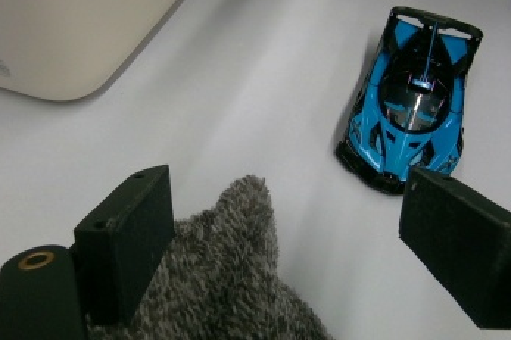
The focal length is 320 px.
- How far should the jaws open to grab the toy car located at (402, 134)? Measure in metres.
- 0.065 metres or so.
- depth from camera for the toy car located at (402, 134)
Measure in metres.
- I'd estimate 0.190 metres.
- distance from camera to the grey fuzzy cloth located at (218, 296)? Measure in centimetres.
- 11.4 centimetres.
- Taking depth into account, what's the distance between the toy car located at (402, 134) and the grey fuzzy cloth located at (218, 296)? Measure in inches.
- The distance is about 5.6 inches.
